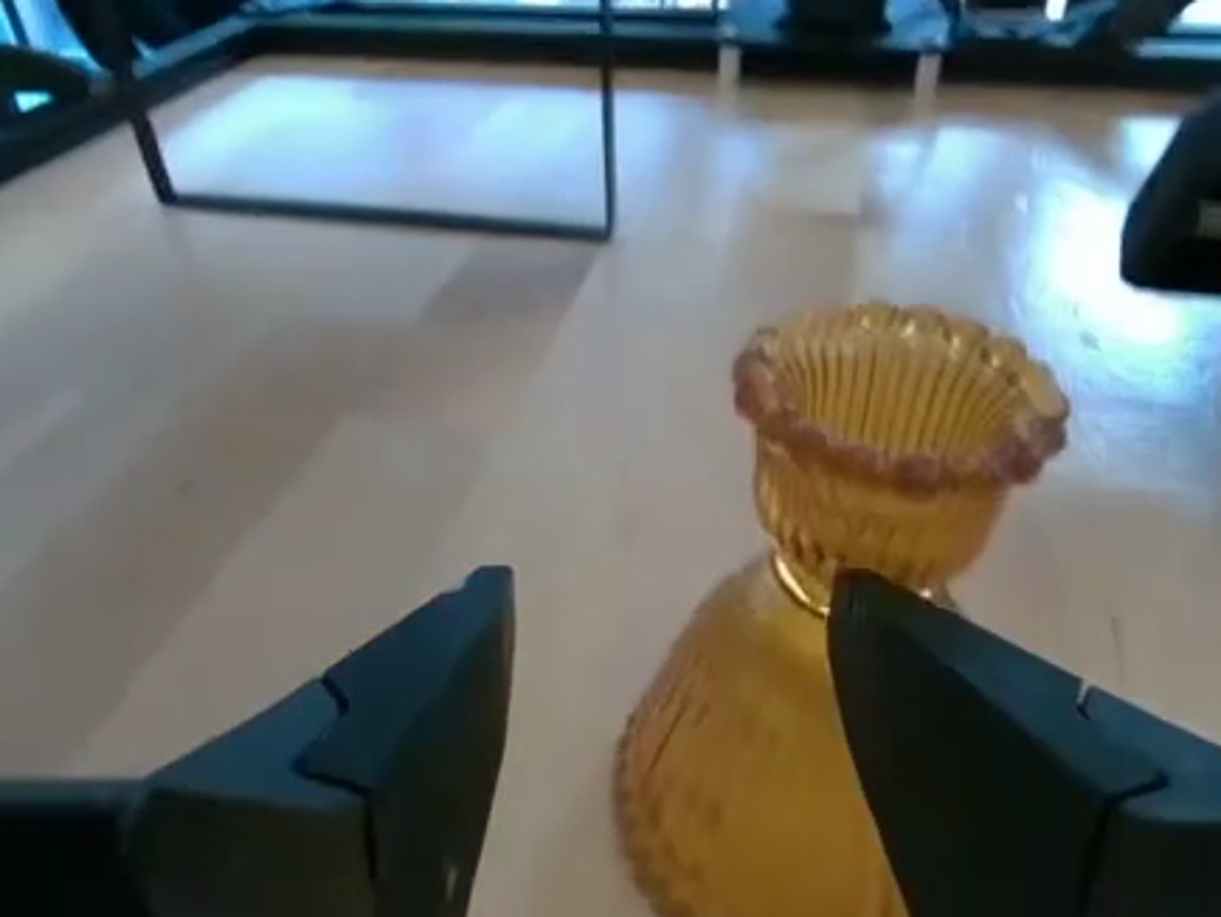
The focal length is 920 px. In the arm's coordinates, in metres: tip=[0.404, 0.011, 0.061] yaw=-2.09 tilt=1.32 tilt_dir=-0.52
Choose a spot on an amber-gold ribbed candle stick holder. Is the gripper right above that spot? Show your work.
Amber-gold ribbed candle stick holder: pixel (904, 409)
Spot straight below the gripper: (650, 909)
Error right in the picture ≈ 0.030 m
Error up in the picture ≈ 0.017 m
Picture right, in the arm's axes = (cos(yaw), sin(yaw)) = (cos(-2.09), sin(-2.09)) = (-0.496, -0.868)
Picture up, in the arm's axes = (-sin(yaw), cos(yaw)) = (0.868, -0.496)
Move = error right · picture right + error up · picture up = 0.030 · (-0.496, -0.868) + 0.017 · (0.868, -0.496) = (0.000, -0.034) m
Target = tip + move = (0.404, 0.011) + (0.000, -0.034) = (0.404, -0.023) m
Length of the move = √(0.000² + (-0.034)²) = 0.034 m
Lined up (within 0.02 m)? 0.034 ≥ 0.02, so no
